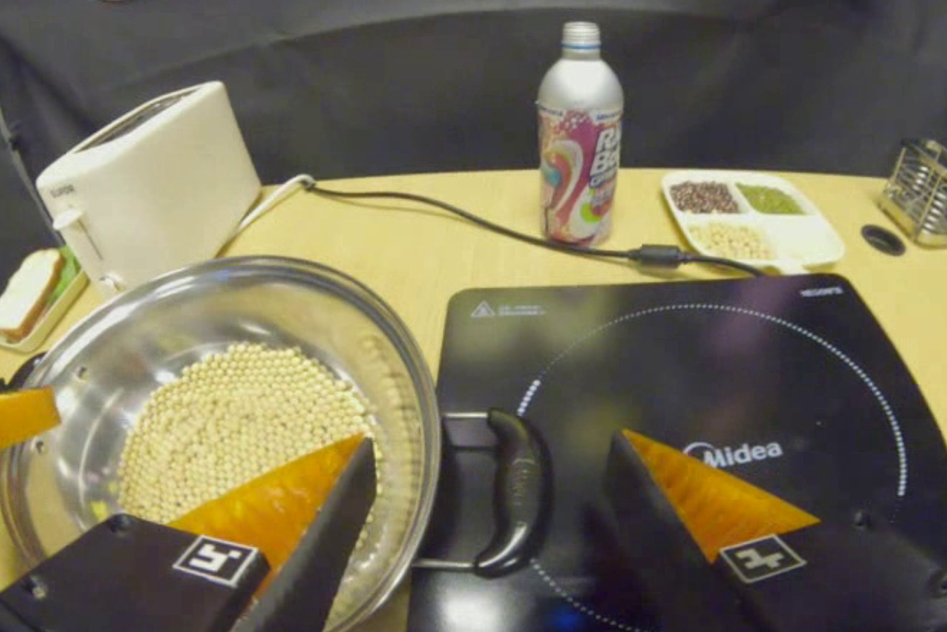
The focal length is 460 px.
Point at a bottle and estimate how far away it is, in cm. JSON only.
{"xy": [579, 136], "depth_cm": 31.7}
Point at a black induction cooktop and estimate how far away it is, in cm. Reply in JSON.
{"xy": [711, 372], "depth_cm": 21.5}
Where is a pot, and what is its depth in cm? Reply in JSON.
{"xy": [193, 316], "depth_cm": 26.0}
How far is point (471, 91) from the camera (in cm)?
54.3
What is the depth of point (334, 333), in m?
0.244
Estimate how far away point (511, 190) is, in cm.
46.4
